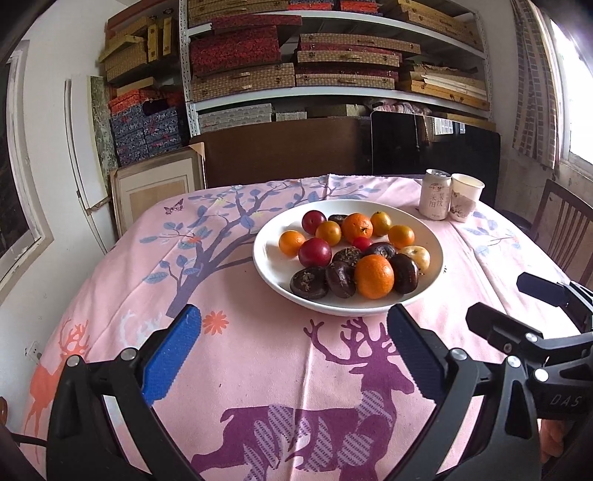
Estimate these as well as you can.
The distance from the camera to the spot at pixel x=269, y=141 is 106.0 cm.
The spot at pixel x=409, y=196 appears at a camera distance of 47.4 cm.
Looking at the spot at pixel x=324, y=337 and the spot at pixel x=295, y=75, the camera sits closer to the spot at pixel x=324, y=337.
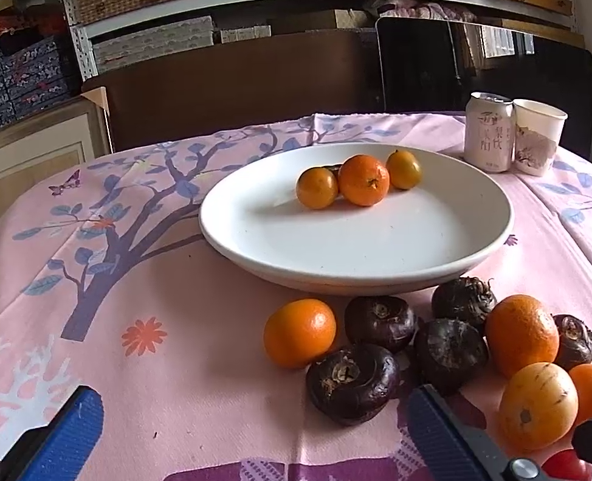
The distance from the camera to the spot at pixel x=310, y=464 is 14.9 cm.
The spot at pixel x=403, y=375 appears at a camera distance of 18.9 cm.
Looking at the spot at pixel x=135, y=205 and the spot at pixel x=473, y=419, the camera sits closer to the spot at pixel x=473, y=419.
